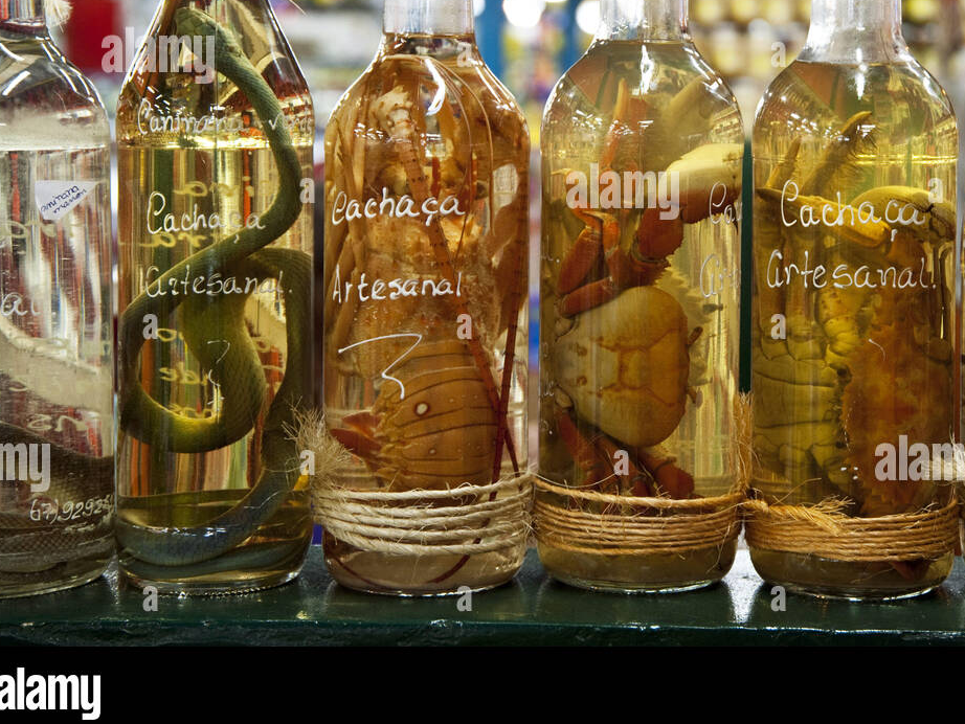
Q1. How broad is the coiled snake located at (238,351)?
A1. about 0.07m

Q2. From end to end, how long is the twine band around bottle body located at (414,508)?
A2. about 0.09m

Q3. How long would a straight line from the glass bottle located at (215,274) to the coiled snake located at (238,351) be?
A3. about 0.03m

